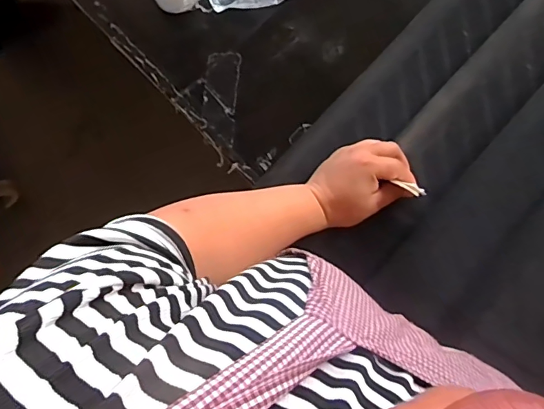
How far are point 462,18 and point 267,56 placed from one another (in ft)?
0.886

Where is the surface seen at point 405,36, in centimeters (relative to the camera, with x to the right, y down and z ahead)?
(18.4, -23.1, 63.1)

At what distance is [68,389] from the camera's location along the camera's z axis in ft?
0.579

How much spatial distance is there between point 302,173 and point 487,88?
0.865 feet

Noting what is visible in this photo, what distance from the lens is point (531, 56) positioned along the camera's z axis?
602 millimetres

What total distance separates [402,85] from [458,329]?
11.89 inches

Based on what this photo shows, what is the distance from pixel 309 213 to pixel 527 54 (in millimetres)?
365

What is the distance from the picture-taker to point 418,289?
1.795 ft

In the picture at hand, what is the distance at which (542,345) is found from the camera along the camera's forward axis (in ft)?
1.662

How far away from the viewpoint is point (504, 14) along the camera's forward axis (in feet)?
1.997

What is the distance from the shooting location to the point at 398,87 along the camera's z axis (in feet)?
1.977

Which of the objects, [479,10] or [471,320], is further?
[479,10]

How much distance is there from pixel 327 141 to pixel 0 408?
48.9 cm

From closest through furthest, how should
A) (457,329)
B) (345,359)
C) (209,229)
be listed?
1. (345,359)
2. (209,229)
3. (457,329)

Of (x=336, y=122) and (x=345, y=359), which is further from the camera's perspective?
(x=336, y=122)

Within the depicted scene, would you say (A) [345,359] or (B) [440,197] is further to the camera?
(B) [440,197]

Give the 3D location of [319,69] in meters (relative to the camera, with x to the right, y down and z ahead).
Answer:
(0.066, -0.185, 0.635)

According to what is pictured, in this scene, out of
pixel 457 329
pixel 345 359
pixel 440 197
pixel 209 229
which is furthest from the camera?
pixel 440 197

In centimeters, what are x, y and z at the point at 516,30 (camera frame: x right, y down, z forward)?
(32.3, -22.9, 60.4)

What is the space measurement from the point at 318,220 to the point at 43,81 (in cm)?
131.8

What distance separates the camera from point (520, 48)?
60.2cm

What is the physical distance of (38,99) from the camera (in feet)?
4.851

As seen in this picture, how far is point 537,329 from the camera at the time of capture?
20.13 inches
